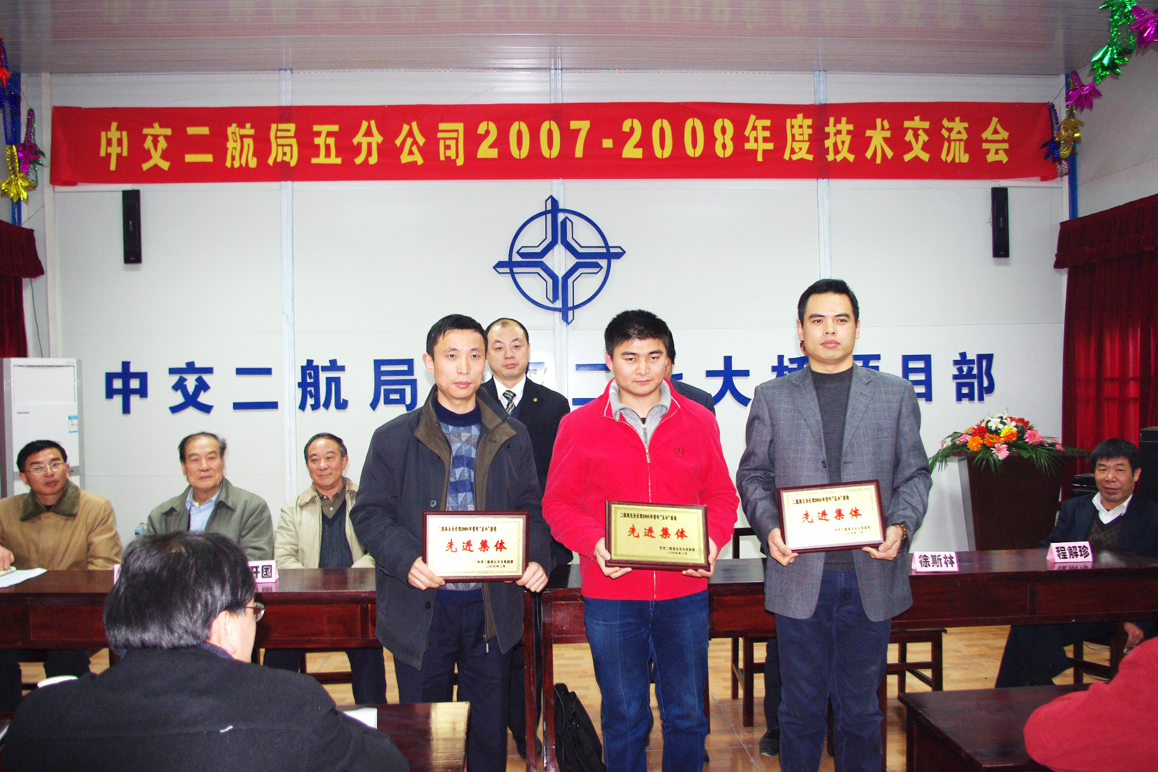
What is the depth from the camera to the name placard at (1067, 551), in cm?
338.7
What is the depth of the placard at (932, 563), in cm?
327.7
